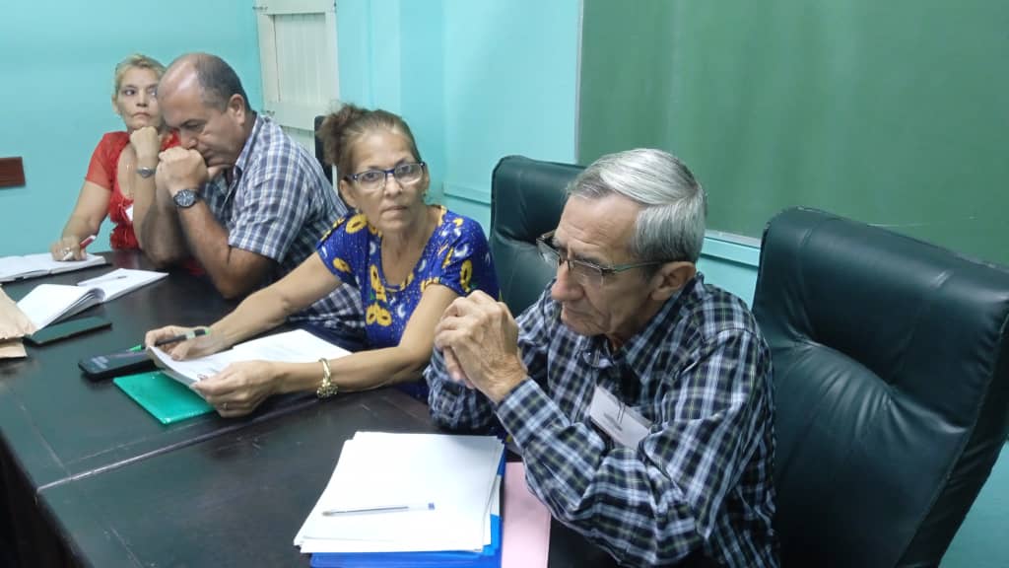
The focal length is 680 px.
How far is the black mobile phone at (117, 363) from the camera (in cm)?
138.9
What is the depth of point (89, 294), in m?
1.798
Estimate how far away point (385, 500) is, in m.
0.944
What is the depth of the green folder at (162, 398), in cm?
128.0
